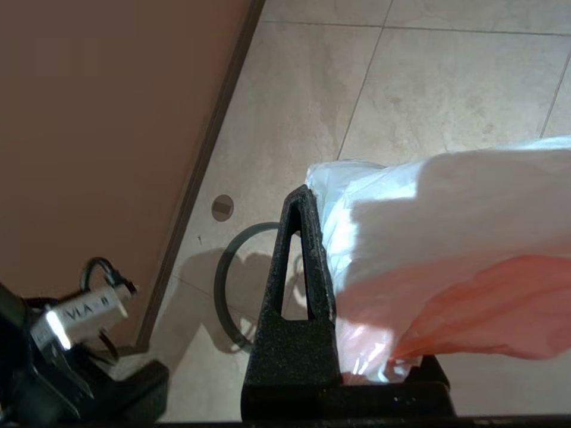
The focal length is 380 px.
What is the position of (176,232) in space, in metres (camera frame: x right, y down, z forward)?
(-0.246, 0.041, 0.863)

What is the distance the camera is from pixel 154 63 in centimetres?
70.7

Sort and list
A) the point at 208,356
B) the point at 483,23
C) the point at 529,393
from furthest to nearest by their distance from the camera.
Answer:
the point at 208,356, the point at 483,23, the point at 529,393

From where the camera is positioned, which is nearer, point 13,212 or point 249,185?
point 13,212

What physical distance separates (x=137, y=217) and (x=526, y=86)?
0.726 m

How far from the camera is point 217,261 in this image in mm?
822

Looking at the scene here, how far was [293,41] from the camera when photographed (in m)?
0.818

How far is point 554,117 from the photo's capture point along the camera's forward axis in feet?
1.837

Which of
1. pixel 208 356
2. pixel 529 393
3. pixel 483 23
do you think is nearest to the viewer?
pixel 529 393

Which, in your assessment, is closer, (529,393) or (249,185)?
(529,393)

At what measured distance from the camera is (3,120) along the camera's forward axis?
0.543 metres

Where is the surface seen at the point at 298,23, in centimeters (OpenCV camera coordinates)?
(2.8, -40.8, 81.9)

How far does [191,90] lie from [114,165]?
223mm

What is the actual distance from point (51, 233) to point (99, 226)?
0.085 metres

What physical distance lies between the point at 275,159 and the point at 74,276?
1.444ft

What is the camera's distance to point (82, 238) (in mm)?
689

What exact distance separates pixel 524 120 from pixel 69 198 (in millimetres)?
746

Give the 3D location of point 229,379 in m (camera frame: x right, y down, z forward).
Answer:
(-0.111, 0.330, 0.758)

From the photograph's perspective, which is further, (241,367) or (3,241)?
(241,367)

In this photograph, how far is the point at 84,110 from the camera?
629 millimetres

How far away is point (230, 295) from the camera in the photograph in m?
0.792

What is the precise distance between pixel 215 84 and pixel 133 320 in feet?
1.817

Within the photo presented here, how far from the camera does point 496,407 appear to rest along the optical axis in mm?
517
